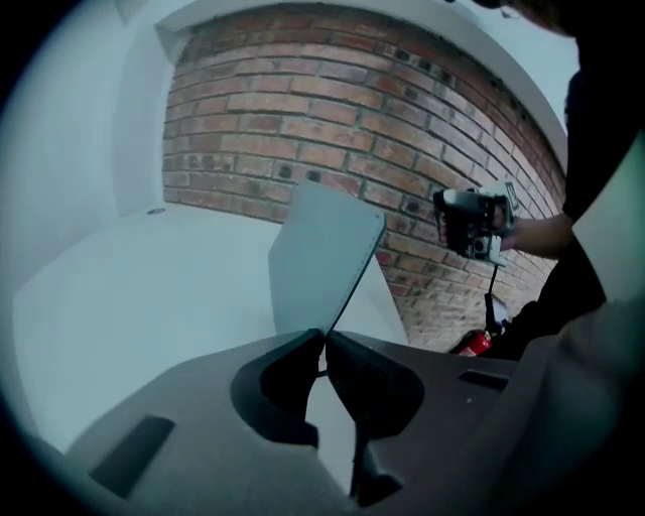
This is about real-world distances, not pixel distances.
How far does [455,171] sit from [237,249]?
59.3 centimetres

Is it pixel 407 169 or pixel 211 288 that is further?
pixel 407 169

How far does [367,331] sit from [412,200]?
37.0cm

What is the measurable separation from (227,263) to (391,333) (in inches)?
11.22

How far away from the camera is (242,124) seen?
30.6cm

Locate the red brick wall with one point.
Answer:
[302, 100]

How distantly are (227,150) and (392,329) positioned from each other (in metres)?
0.569

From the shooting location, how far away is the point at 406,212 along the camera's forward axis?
39.4cm

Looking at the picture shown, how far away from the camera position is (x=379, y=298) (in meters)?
0.254

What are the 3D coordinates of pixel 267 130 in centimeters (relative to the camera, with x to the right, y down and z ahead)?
(-14.2, -32.3, 31.6)

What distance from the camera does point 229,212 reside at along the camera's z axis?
427 mm

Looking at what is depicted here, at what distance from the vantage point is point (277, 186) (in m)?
0.387

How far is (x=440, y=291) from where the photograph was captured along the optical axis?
53.1 cm

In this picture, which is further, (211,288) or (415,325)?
(415,325)

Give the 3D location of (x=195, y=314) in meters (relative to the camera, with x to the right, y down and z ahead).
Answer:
(-0.155, 0.073, 0.147)

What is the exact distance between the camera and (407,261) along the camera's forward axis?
470 millimetres

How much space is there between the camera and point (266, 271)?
24.7cm

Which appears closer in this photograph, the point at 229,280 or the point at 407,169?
the point at 229,280
